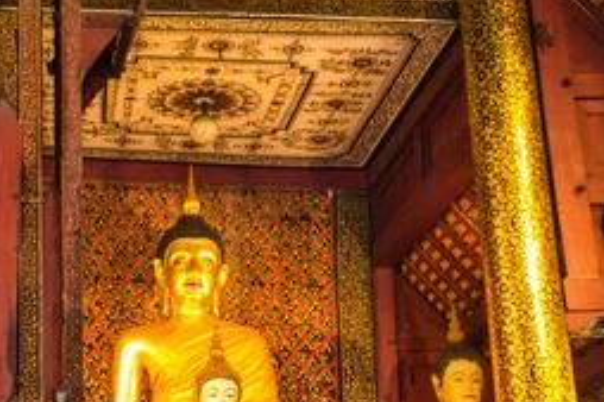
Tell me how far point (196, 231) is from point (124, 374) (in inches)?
45.3

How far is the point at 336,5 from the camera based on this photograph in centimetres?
750

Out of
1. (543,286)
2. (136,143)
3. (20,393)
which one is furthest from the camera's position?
(136,143)

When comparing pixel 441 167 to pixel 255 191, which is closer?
pixel 441 167

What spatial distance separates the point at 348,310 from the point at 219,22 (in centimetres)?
320

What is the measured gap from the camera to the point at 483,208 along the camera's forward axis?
697 centimetres

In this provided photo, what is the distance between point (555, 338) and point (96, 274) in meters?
4.23

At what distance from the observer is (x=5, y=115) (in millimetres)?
2863

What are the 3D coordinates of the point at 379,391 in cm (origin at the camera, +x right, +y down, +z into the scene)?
(57, 143, 987)

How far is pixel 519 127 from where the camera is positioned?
6957 millimetres

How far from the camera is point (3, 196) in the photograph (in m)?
2.79

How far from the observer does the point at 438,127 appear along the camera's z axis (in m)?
8.82

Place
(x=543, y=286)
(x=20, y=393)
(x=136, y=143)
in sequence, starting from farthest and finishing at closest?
(x=136, y=143), (x=543, y=286), (x=20, y=393)

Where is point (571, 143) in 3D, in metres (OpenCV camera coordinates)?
(1.45, -0.31, 7.15)

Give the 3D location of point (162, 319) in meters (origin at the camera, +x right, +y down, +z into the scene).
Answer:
(-1.03, 0.88, 9.58)

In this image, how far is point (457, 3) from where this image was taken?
756cm

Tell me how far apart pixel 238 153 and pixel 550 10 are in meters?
3.48

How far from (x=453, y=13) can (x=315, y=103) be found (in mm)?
1784

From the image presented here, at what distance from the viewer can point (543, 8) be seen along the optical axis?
727cm

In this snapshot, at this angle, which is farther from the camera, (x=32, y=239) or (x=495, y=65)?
(x=495, y=65)

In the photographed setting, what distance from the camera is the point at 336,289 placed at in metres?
10.1

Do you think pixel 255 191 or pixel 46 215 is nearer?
pixel 46 215

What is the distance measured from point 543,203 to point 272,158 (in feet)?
12.2
